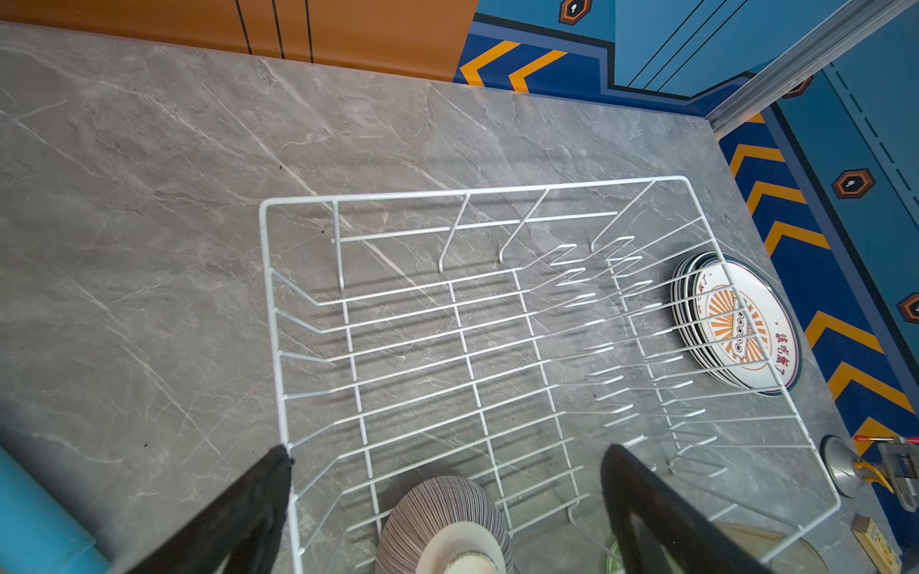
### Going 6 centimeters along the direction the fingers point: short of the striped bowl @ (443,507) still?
Yes

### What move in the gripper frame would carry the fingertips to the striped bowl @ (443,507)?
0.2 centimeters to the left, 17.2 centimeters down, 8.9 centimeters forward

